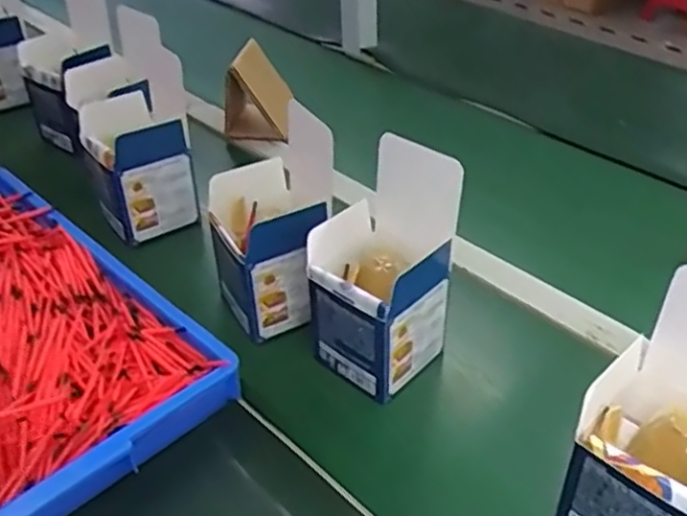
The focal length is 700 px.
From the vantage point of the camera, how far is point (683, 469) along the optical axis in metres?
0.418

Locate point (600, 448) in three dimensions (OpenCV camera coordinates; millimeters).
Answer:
(154, 114, 414)

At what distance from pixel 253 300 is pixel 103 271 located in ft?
0.431

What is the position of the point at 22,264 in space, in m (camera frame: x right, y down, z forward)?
(-0.277, 0.005, 0.626)

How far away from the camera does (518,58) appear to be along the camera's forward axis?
62.66 inches

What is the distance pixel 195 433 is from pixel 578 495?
10.84 inches

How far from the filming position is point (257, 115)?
1.030 metres

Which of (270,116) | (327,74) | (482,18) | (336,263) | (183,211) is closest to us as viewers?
(336,263)

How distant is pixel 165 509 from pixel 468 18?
121.3cm

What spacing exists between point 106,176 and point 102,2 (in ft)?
1.225

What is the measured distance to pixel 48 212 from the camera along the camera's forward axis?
666mm

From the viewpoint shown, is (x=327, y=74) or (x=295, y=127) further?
(x=327, y=74)

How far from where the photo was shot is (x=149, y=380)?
0.533 meters

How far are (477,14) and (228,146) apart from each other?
0.780 m

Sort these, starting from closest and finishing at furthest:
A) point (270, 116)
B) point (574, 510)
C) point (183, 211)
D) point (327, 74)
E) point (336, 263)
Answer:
point (574, 510), point (336, 263), point (183, 211), point (270, 116), point (327, 74)

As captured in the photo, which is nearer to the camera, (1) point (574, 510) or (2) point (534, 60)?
(1) point (574, 510)

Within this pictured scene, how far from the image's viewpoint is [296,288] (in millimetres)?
609

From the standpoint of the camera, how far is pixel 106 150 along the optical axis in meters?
0.698

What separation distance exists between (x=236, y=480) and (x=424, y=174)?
0.259 metres

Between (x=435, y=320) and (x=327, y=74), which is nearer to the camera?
(x=435, y=320)

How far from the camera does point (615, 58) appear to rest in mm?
910

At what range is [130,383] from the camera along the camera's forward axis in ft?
1.727

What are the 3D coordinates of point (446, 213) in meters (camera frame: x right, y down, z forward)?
(0.078, -0.034, 0.534)
